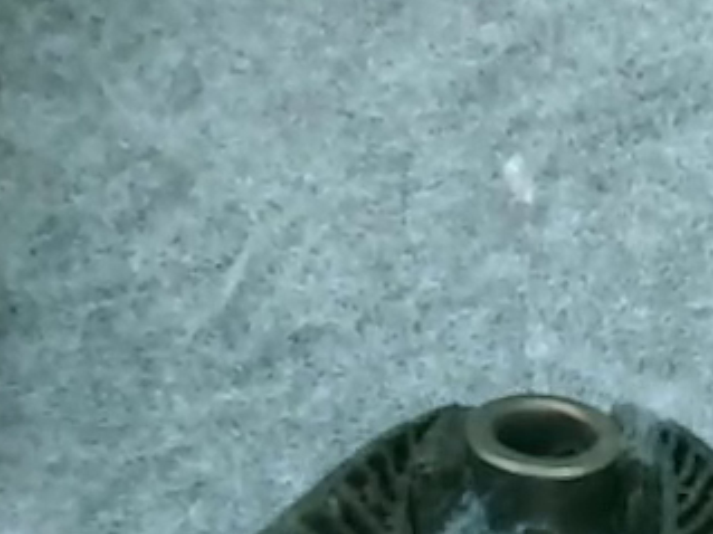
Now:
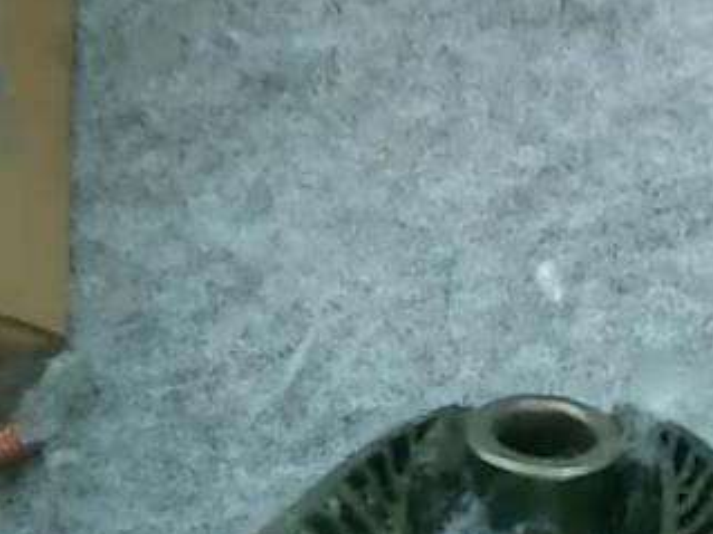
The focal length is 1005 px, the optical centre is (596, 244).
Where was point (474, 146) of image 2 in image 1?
[430, 20]
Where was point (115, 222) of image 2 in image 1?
[23, 114]
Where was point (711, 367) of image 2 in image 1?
[703, 274]
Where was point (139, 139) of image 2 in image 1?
[46, 17]
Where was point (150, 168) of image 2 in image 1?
[60, 52]
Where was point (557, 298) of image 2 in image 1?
[529, 198]
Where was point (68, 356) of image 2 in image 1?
out of view
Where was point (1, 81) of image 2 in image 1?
out of view
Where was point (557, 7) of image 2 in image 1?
out of view
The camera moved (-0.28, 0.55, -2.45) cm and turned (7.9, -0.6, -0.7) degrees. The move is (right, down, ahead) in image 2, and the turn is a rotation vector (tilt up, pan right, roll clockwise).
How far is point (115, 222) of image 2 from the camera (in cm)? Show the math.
In image 1: (23, 114)
Lens distortion: small
With the camera's turn undone = (23, 114) rotated by (-7.9, 0.6, 0.7) degrees = (43, 247)
Shift in x = 43 - 115 = -72 px
Pixels from centre = 43 - 596 = -553 px
Depth = (focal length * move right - pixels from centre * move ahead) / shift = (1005 * (-0.28) - (-553) * (-2.45)) / (-72) = (-281.4 - 1354.85) / (-72) = -1636.25 / (-72) = 22.7 cm
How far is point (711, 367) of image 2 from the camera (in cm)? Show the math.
In image 1: (703, 274)
Lens distortion: small
With the camera's turn undone = (703, 274) rotated by (-7.9, 0.6, 0.7) degrees = (714, 416)
Shift in y = 416 - 367 = 49 px
Pixels from centre = 416 - 244 = 172 px
Depth = (focal length * move down - pixels from centre * move ahead) / shift = (1005 * 0.55 - 172 * (-2.45)) / 49 = (552.75 - (-421.4)) / 49 = 974.15 / 49 = 19.9 cm
